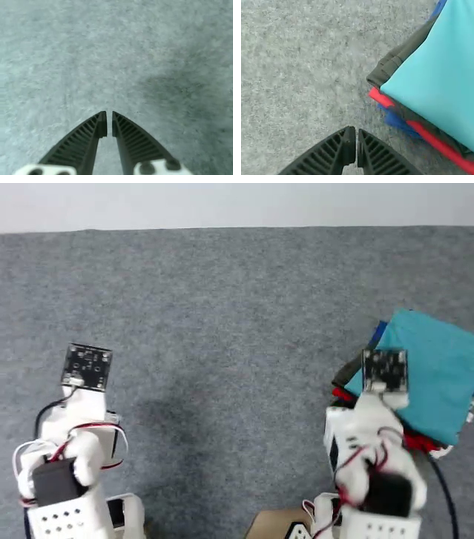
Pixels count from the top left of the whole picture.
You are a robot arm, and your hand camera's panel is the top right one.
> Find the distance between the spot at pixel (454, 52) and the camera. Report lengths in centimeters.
The camera is 18.6 centimeters from the spot at pixel (454, 52).
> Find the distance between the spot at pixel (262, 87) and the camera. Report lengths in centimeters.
The camera is 26.0 centimeters from the spot at pixel (262, 87).
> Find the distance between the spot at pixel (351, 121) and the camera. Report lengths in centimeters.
The camera is 24.7 centimeters from the spot at pixel (351, 121).
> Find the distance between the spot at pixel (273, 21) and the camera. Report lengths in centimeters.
The camera is 28.6 centimeters from the spot at pixel (273, 21).
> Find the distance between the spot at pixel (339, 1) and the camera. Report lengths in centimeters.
The camera is 29.1 centimeters from the spot at pixel (339, 1).
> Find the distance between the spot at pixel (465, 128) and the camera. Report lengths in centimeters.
The camera is 17.0 centimeters from the spot at pixel (465, 128).
